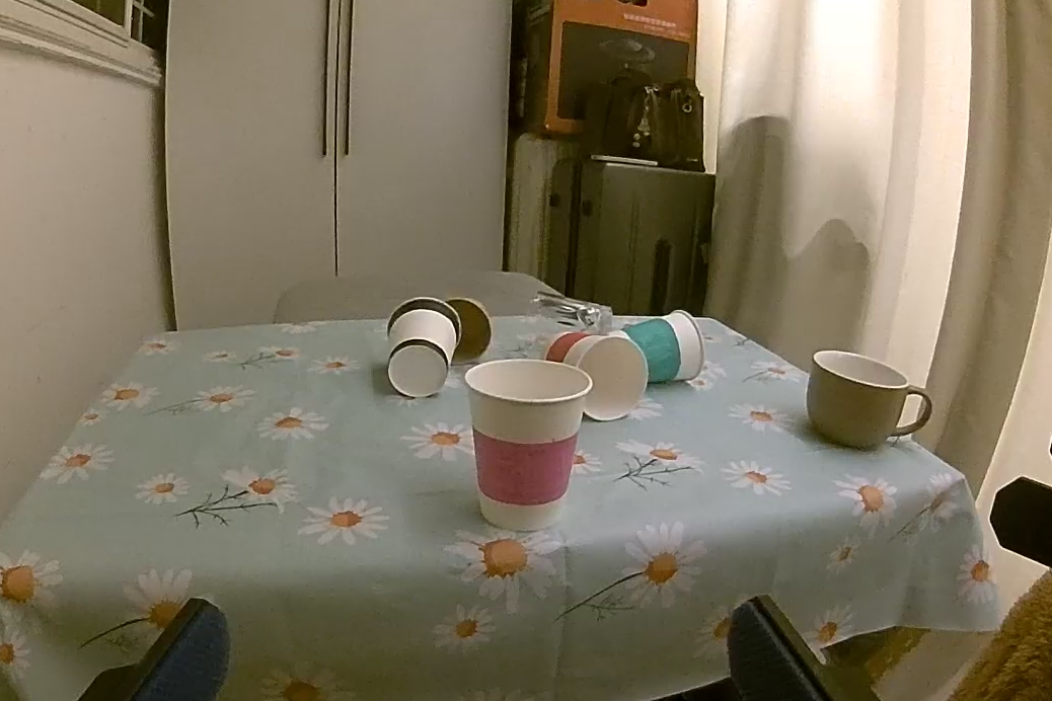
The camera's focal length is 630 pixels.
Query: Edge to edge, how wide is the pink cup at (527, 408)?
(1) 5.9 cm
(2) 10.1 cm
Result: 1
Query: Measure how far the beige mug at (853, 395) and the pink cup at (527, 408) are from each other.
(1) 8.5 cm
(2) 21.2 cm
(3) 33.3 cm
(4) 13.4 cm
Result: 3
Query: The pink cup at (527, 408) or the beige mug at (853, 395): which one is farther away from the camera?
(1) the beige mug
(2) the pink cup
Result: 1
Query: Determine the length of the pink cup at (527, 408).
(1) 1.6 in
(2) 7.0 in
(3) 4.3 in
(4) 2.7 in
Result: 3
